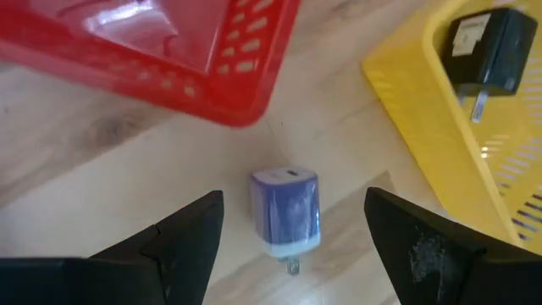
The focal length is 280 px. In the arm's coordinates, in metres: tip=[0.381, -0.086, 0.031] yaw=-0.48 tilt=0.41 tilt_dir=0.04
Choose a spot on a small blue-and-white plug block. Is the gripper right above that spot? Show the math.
Small blue-and-white plug block: pixel (286, 210)
Spot straight below the gripper: (283, 192)
Error right in the picture ≈ 0.001 m
Error up in the picture ≈ -0.008 m
Picture right, in the arm's axes = (cos(yaw), sin(yaw)) = (cos(-0.48), sin(-0.48)) = (0.887, -0.462)
Picture up, in the arm's axes = (-sin(yaw), cos(yaw)) = (0.462, 0.887)
Move = error right · picture right + error up · picture up = 0.001 · (0.887, -0.462) + (-0.008) · (0.462, 0.887) = (-0.003, -0.008) m
Target = tip + move = (0.381, -0.086) + (-0.003, -0.008) = (0.378, -0.094) m
Length of the move = √((-0.003)² + (-0.008)²) = 0.009 m
Lined up (within 0.02 m)? 0.009 < 0.02, so yes
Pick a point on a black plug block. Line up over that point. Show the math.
Black plug block: pixel (490, 51)
Spot straight below the gripper: (283, 192)
Error right in the picture ≈ 0.109 m
Error up in the picture ≈ 0.067 m
Picture right, in the arm's axes = (cos(yaw), sin(yaw)) = (cos(-0.48), sin(-0.48)) = (0.887, -0.462)
Picture up, in the arm's axes = (-sin(yaw), cos(yaw)) = (0.462, 0.887)
Move = error right · picture right + error up · picture up = 0.109 · (0.887, -0.462) + 0.067 · (0.462, 0.887) = (0.128, 0.009) m
Target = tip + move = (0.381, -0.086) + (0.128, 0.009) = (0.509, -0.077) m
Length of the move = √(0.128² + 0.009²) = 0.128 m
Already lined up (within 0.02 m)? 0.128 ≥ 0.02, so no
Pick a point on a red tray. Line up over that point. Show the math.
Red tray: pixel (169, 51)
Spot straight below the gripper: (283, 192)
Error right in the picture ≈ -0.045 m
Error up in the picture ≈ 0.062 m
Picture right, in the arm's axes = (cos(yaw), sin(yaw)) = (cos(-0.48), sin(-0.48)) = (0.887, -0.462)
Picture up, in the arm's axes = (-sin(yaw), cos(yaw)) = (0.462, 0.887)
Move = error right · picture right + error up · picture up = -0.045 · (0.887, -0.462) + 0.062 · (0.462, 0.887) = (-0.011, 0.076) m
Target = tip + move = (0.381, -0.086) + (-0.011, 0.076) = (0.370, -0.010) m
Length of the move = √((-0.011)² + 0.076²) = 0.077 m
Already lined up (within 0.02 m)? 0.077 ≥ 0.02, so no
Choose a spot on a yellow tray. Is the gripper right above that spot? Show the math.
Yellow tray: pixel (440, 127)
Spot straight below the gripper: (283, 192)
Error right in the picture ≈ 0.069 m
Error up in the picture ≈ 0.029 m
Picture right, in the arm's axes = (cos(yaw), sin(yaw)) = (cos(-0.48), sin(-0.48)) = (0.887, -0.462)
Picture up, in the arm's axes = (-sin(yaw), cos(yaw)) = (0.462, 0.887)
Move = error right · picture right + error up · picture up = 0.069 · (0.887, -0.462) + 0.029 · (0.462, 0.887) = (0.075, -0.006) m
Target = tip + move = (0.381, -0.086) + (0.075, -0.006) = (0.456, -0.092) m
Length of the move = √(0.075² + (-0.006)²) = 0.075 m
Lined up (within 0.02 m)? 0.075 ≥ 0.02, so no
